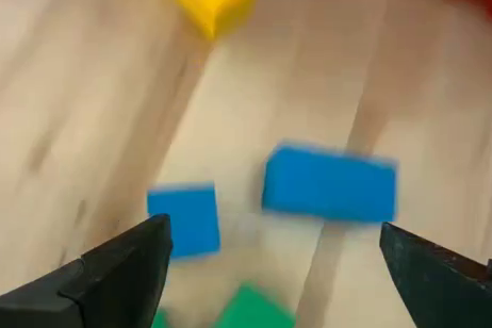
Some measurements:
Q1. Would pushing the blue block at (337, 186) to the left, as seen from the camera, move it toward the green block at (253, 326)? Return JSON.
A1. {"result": "yes"}

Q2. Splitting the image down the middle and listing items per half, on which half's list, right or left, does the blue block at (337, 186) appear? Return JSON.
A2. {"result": "right"}

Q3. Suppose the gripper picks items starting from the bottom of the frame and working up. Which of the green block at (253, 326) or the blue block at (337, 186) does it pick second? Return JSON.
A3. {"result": "the blue block"}

